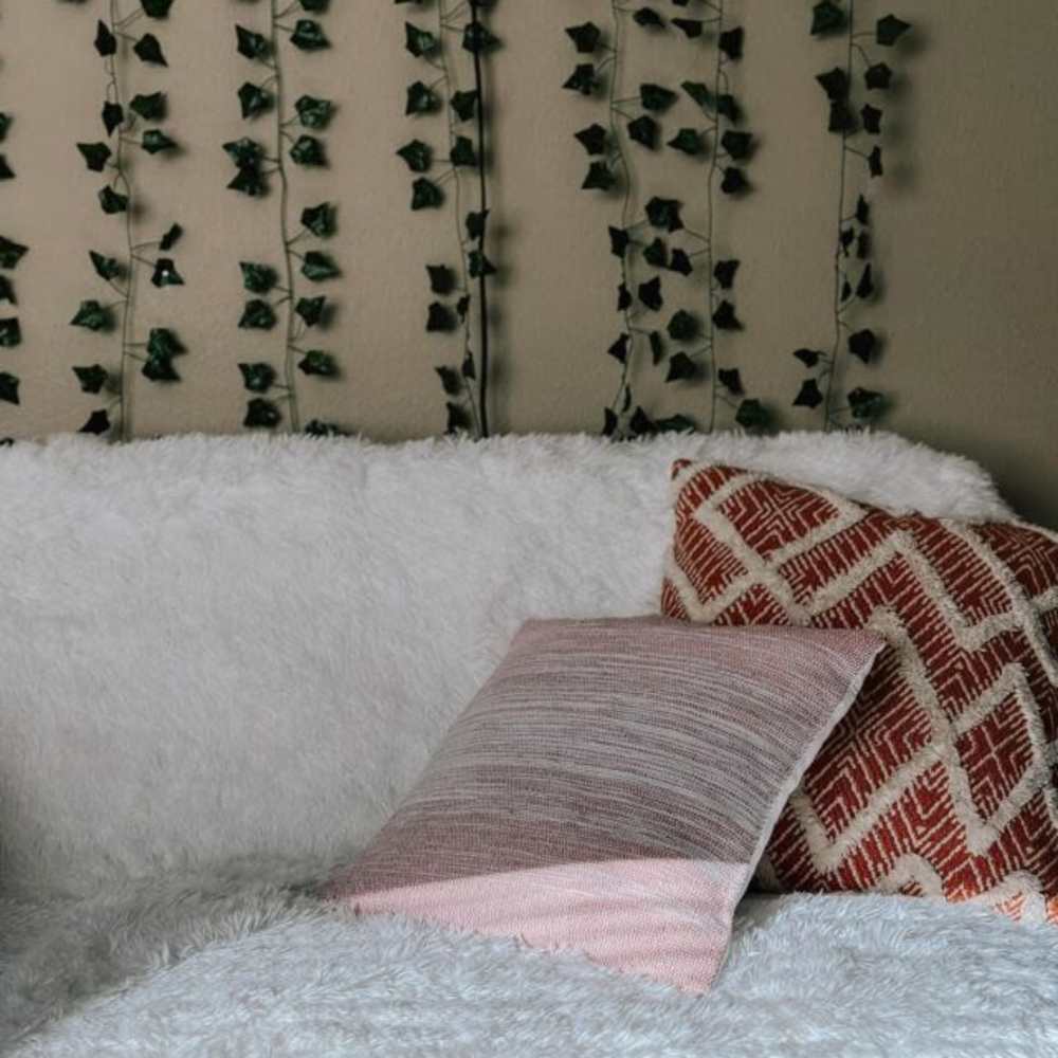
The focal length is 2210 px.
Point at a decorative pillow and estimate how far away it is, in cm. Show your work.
Position in the image: (615, 787)
Opposite edges: (361, 910), (881, 643)
Size in the image = √((881 - 361)² + (910 - 643)²) = 585 px
Real size ≈ 55.0 cm
Distance = focal length · real size / size in the image = 2210 · 55.0 / 585 = 207.8 cm
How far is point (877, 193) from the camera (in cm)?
274.0
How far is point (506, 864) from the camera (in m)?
2.02
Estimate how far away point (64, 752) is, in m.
2.35
